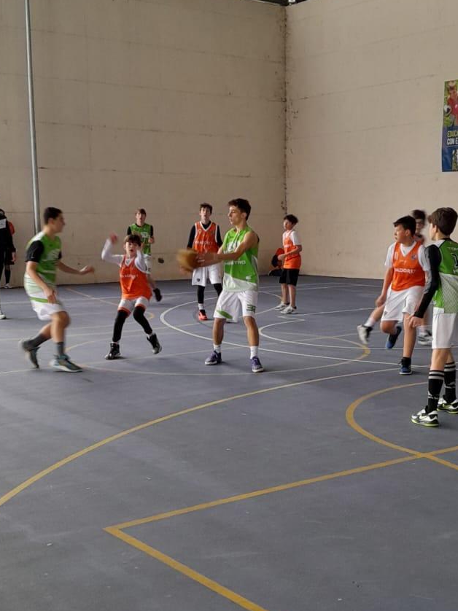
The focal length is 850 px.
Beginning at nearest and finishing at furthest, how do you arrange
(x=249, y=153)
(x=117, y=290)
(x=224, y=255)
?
(x=224, y=255), (x=117, y=290), (x=249, y=153)

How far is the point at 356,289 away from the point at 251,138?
25.1 ft

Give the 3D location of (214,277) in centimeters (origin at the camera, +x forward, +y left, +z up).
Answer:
(1558, 25, 50)

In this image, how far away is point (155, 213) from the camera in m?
25.4

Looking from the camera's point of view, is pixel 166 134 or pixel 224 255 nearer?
pixel 224 255

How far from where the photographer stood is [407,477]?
6178 millimetres

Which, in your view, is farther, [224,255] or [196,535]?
[224,255]

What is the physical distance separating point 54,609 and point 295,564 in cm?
133

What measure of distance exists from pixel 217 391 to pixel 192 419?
1275 millimetres

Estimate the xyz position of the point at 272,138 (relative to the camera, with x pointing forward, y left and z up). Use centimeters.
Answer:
(2785, -142, 535)

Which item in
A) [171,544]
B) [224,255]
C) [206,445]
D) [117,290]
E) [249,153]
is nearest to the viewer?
[171,544]

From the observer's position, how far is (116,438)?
744cm

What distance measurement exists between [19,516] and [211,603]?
6.07 ft

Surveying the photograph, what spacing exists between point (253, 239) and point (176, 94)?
54.1 ft

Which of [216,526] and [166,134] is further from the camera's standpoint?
[166,134]

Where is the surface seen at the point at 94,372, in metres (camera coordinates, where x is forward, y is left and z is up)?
(10.60, 1.67, -0.85)

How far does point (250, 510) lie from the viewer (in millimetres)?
5566

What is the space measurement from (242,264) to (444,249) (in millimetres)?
3331

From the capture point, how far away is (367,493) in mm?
5837

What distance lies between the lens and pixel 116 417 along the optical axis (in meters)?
8.22

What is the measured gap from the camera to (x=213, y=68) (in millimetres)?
26547

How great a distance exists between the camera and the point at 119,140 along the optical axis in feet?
81.3

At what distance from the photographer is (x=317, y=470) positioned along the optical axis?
6.42 meters
